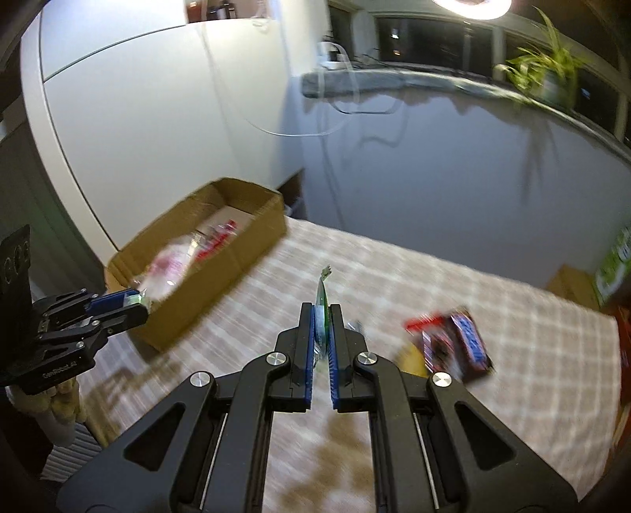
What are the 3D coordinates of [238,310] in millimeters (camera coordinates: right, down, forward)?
(-92, 72, 269)

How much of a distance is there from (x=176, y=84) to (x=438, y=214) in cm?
75.3

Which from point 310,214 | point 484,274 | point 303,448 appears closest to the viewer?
point 303,448

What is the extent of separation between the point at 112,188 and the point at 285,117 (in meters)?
0.523

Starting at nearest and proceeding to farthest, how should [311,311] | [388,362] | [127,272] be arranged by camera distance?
1. [388,362]
2. [311,311]
3. [127,272]

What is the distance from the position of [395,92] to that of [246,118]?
1.254 feet

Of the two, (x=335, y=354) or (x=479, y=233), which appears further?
(x=479, y=233)

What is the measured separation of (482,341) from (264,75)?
70.9 centimetres

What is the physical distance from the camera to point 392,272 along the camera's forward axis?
0.923ft

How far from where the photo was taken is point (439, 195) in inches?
24.62

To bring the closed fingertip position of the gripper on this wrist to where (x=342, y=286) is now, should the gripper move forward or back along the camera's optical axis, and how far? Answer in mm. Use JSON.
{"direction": "forward", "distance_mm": 148}

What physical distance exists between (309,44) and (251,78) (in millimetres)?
301

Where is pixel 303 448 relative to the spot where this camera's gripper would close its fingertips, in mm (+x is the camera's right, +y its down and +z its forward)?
(-13, 132, 24)

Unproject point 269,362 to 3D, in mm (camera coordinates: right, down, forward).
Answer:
(-16, 38, 75)

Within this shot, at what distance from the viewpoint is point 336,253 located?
1.034ft

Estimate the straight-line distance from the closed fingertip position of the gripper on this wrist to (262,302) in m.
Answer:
0.160

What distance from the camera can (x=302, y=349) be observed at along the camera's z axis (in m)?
0.083

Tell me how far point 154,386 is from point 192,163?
42.5cm

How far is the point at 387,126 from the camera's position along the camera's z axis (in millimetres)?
578

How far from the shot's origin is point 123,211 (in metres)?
0.333

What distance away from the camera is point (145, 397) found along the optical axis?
7.19 inches

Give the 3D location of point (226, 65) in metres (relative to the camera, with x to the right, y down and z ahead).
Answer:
(-0.207, -0.420, 0.409)

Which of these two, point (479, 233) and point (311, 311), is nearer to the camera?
point (311, 311)

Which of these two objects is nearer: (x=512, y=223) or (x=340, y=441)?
(x=340, y=441)

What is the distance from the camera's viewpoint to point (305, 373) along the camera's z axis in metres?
0.072

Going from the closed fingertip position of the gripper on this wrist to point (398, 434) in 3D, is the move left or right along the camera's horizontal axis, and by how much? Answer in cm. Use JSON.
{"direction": "right", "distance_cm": 1.9}

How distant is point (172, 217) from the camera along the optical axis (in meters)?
0.351
